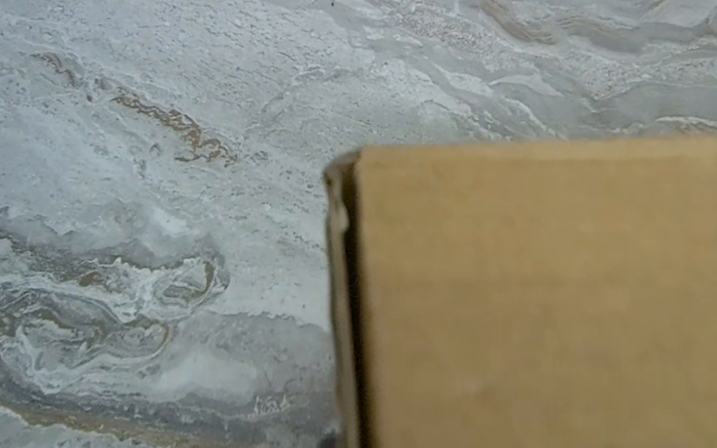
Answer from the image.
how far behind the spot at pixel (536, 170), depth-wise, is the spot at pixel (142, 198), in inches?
about 7.2 inches
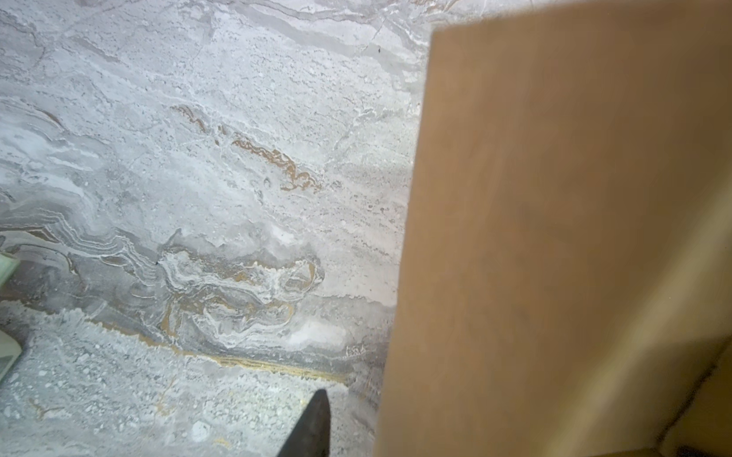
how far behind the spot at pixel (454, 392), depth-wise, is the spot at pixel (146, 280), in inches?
about 3.6 inches
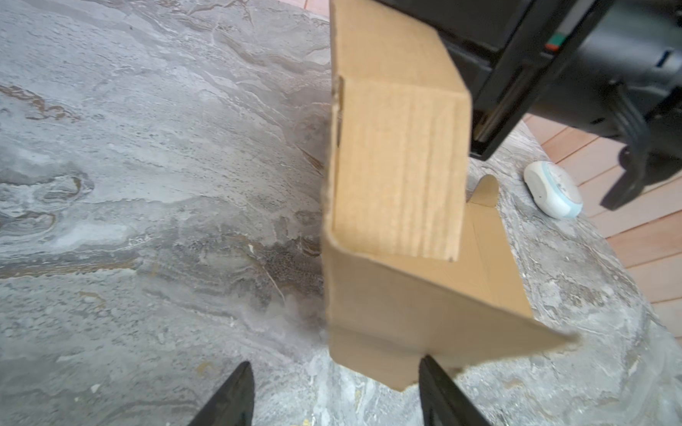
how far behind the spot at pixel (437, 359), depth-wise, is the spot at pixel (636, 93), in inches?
about 1.0 inches
